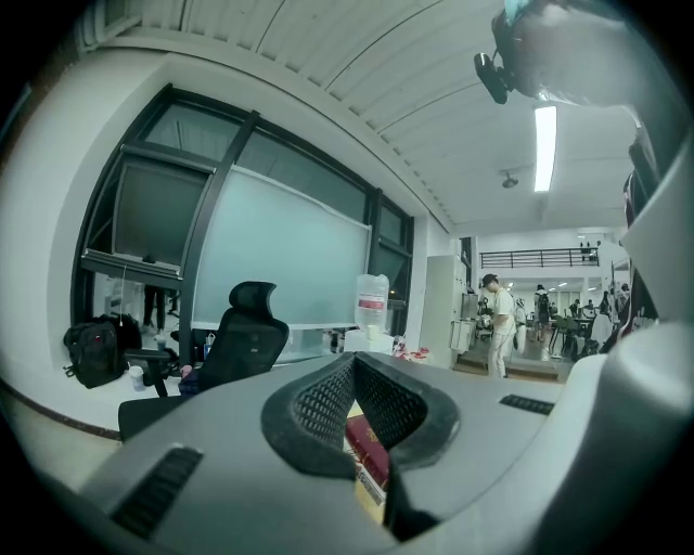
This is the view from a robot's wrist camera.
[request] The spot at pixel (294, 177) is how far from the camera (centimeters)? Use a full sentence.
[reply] The spot at pixel (294, 177) appears at a camera distance of 146 centimeters.
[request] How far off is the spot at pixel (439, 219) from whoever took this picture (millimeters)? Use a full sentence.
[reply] The distance from the camera to the spot at pixel (439, 219) is 2717 millimeters.
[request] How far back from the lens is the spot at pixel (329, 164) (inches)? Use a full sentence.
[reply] The estimated depth of the spot at pixel (329, 164) from the camera is 64 inches.
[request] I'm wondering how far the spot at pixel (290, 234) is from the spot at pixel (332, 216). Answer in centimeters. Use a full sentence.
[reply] The direct distance between the spot at pixel (332, 216) and the spot at pixel (290, 234) works out to 53 centimeters.
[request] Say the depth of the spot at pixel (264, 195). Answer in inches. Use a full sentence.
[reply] Along the camera's viewing axis, the spot at pixel (264, 195) is 47 inches out.
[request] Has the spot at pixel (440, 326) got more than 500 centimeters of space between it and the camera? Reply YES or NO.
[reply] NO
